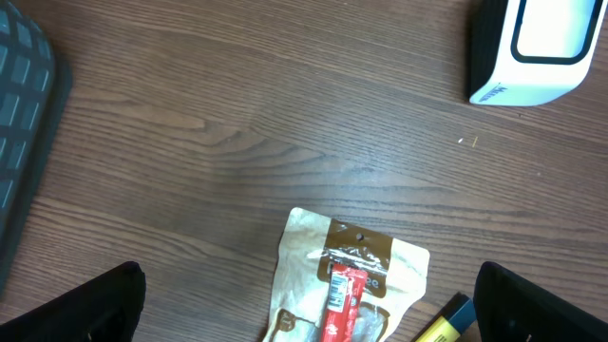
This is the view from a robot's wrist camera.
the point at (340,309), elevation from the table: 1.4 inches
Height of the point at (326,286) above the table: 1.2 inches
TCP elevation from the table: 9.2 inches
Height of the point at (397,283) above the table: 0.7 inches
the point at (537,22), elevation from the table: 2.9 inches
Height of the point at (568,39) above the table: 2.8 inches
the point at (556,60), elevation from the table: 2.6 inches
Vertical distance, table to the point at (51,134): 0.0 inches
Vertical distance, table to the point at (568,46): 2.7 inches
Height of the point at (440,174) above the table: 0.0 inches
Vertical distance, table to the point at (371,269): 0.8 inches
